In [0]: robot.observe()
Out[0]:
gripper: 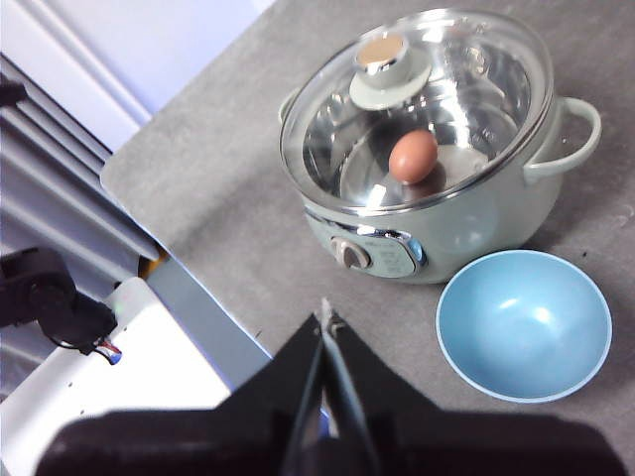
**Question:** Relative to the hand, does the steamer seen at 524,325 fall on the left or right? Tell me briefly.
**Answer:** Going by the photo, right.

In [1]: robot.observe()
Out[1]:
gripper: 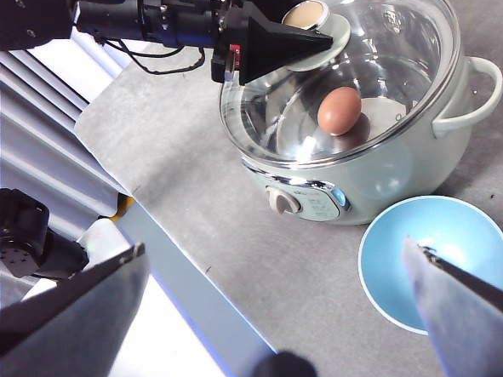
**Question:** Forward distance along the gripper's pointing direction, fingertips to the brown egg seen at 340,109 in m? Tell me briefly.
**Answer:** Approximately 0.288 metres.

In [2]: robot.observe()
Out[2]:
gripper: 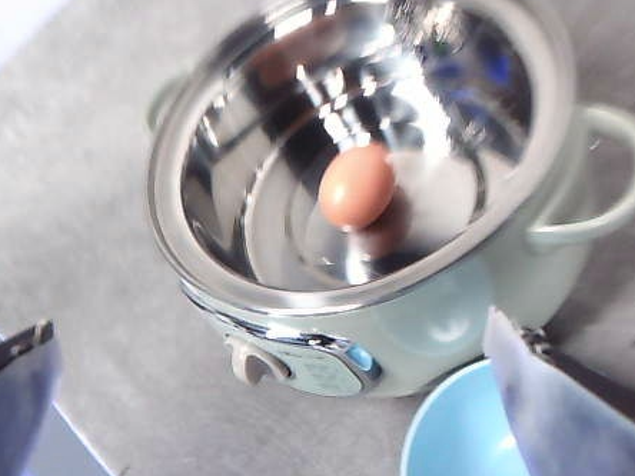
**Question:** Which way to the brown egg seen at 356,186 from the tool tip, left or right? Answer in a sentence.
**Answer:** The answer is right.

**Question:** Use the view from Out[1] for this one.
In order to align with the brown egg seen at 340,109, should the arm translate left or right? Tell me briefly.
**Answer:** Going by the photo, right.

